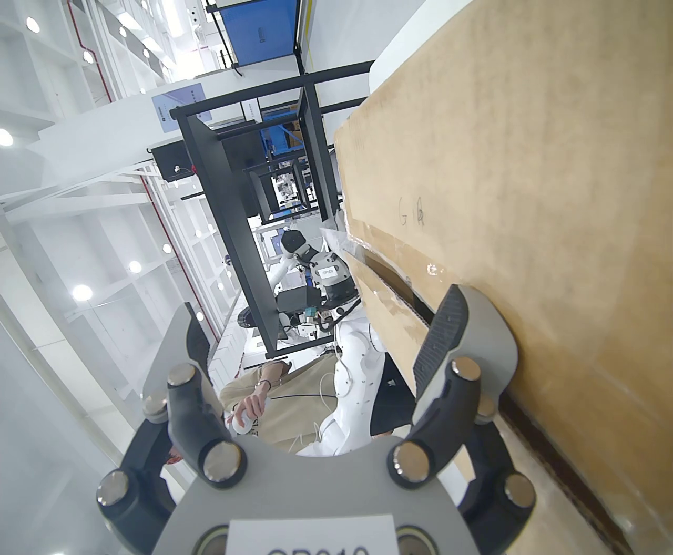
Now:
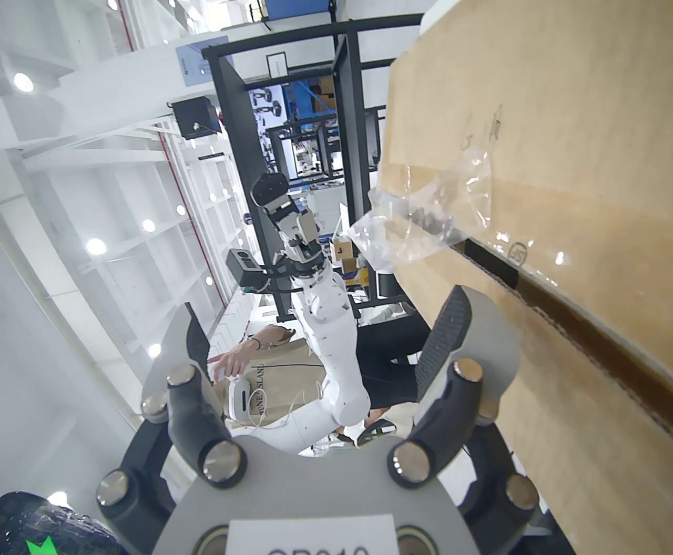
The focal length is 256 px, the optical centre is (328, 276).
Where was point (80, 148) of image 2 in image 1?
[62, 197]
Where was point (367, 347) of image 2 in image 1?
hidden
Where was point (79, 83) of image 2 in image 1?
[59, 135]
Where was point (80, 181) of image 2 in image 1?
[64, 229]
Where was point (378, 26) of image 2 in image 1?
[333, 76]
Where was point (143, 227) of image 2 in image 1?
[130, 269]
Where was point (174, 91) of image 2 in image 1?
[153, 137]
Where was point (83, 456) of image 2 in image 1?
[80, 514]
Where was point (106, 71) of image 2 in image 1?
[86, 121]
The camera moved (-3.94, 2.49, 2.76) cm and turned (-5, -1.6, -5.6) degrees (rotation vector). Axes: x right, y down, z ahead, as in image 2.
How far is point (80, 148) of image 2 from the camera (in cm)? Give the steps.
Same point in image 1: (62, 197)
Lens distortion: too large to triangulate
Depth ≈ 328.3 cm
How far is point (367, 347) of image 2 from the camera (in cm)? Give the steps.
Same point in image 1: hidden, so can't triangulate
Depth ≈ 95.0 cm
